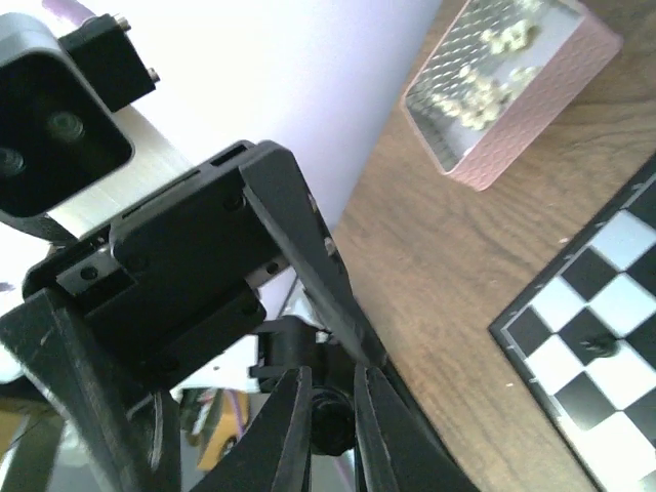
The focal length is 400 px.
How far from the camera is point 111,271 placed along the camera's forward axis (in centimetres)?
14.3

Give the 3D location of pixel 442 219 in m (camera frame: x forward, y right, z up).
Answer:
(0.464, 0.135, 0.030)

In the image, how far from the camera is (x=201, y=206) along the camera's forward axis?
5.47 inches

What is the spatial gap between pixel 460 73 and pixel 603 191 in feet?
0.76

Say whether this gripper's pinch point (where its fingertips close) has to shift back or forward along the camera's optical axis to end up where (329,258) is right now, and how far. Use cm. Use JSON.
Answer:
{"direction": "forward", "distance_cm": 2.0}

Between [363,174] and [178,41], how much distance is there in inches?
13.18

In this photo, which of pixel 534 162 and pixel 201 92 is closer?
pixel 534 162

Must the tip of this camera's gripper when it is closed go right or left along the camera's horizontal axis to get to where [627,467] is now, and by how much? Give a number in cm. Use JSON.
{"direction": "right", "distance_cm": 18.0}

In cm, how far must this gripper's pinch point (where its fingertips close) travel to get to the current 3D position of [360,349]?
1.2

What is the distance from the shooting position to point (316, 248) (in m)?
0.12

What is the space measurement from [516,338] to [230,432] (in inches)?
18.02

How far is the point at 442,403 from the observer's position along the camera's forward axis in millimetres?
395

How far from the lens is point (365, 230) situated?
0.61 m

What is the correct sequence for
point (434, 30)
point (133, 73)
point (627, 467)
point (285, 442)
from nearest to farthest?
point (285, 442), point (133, 73), point (627, 467), point (434, 30)

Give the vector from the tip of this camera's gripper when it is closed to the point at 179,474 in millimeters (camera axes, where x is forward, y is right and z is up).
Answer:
(21, -45, -33)

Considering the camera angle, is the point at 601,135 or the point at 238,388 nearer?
the point at 601,135

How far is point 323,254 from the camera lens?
11.5 cm

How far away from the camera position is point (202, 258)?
0.490 ft

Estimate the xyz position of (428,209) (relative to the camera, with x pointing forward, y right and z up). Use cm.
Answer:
(48.9, 12.6, 4.4)

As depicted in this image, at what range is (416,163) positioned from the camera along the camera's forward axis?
53.5 centimetres

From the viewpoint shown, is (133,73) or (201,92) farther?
(201,92)

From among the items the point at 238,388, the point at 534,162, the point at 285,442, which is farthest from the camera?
the point at 238,388

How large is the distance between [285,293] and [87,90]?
2.315 ft

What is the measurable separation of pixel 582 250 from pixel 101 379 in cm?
31.7

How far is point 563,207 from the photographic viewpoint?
336 mm

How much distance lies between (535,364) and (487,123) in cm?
25.7

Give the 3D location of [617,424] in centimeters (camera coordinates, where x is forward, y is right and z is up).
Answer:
(24.9, 18.3, -11.2)
